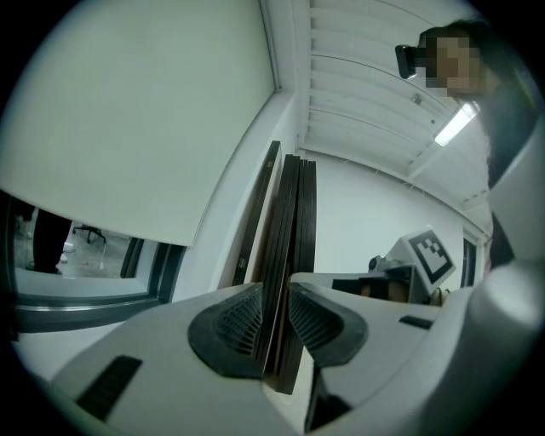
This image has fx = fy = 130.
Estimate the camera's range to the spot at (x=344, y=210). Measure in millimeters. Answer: 1671 millimeters
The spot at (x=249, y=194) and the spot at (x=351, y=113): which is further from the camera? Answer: the spot at (x=351, y=113)
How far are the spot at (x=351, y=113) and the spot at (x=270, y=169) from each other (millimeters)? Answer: 1564 millimeters
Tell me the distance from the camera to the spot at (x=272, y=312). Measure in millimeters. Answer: 720 millimeters
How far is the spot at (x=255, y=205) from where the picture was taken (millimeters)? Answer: 797 millimeters
